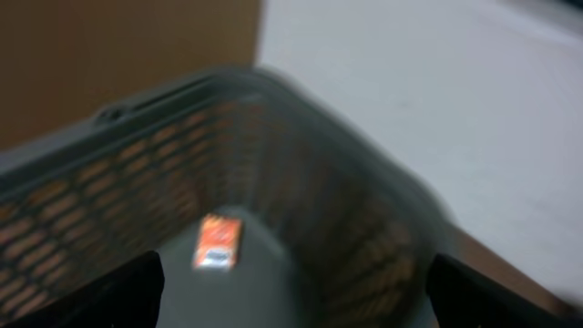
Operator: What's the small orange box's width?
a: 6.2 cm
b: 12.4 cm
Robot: a
